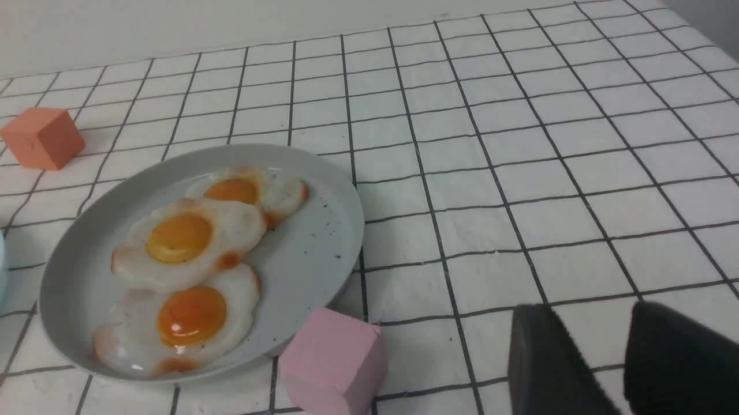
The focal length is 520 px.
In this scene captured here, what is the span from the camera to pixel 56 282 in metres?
0.308

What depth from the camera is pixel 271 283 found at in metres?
0.306

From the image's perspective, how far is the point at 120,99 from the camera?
1.587 feet

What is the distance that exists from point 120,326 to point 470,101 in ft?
0.987

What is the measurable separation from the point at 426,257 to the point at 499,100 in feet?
0.590

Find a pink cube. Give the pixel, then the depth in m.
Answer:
(332,360), 0.227 m

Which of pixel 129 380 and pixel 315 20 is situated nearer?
pixel 129 380

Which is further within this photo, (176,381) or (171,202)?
(171,202)

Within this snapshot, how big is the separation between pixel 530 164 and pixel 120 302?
0.272 metres

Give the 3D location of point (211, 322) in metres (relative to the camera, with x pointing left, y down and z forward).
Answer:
(0.090, 0.056, 0.280)

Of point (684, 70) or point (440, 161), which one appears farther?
point (684, 70)

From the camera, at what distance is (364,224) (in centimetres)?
33.8

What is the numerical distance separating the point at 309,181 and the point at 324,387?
17.5 centimetres

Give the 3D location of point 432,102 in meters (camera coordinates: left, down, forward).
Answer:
(-0.042, -0.095, 0.433)

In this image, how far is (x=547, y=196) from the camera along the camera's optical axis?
341 millimetres

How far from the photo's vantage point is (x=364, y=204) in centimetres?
35.2

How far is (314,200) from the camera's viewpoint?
353 millimetres

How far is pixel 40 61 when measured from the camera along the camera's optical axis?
0.529m

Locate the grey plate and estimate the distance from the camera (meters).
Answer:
(311,241), 0.326 meters
